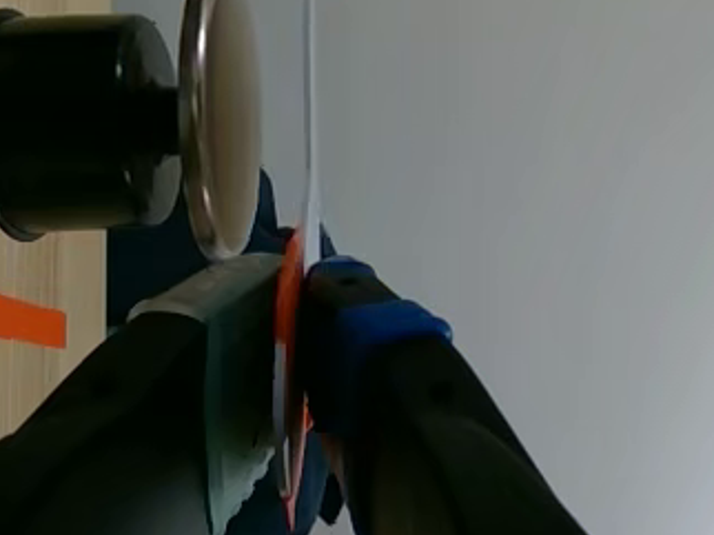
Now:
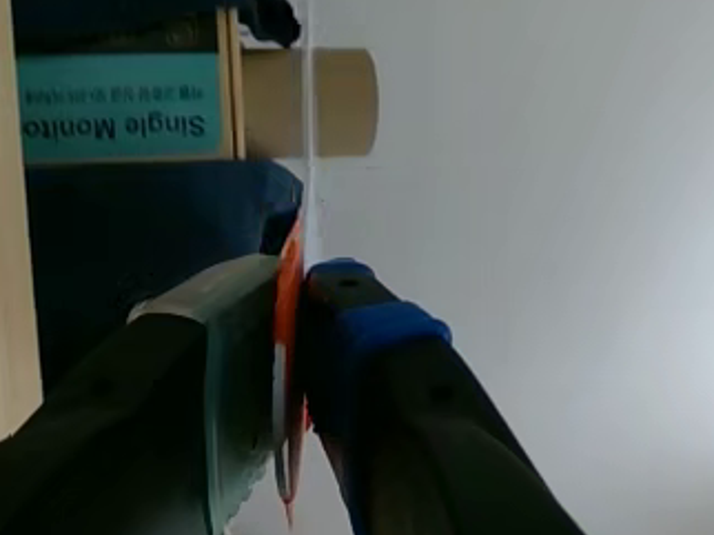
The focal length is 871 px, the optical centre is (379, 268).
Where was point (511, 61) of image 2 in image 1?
[561, 318]
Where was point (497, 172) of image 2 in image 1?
[554, 425]
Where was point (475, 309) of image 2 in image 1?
out of view
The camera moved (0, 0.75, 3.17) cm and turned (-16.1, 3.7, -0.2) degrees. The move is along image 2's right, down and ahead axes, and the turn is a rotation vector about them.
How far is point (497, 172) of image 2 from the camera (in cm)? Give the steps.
Match in image 1: (554, 425)
Lens distortion: small
With the camera's turn undone = (554, 425) rotated by (16.1, -3.7, 0.2) degrees = (494, 178)
Parallax in y = 178 - 172 = 6 px, too small to triangulate
Estimated depth ≈ 126.5 cm
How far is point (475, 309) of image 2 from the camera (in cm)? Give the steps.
Match in image 1: out of view, so can't triangulate
Estimated depth ≈ 152.9 cm
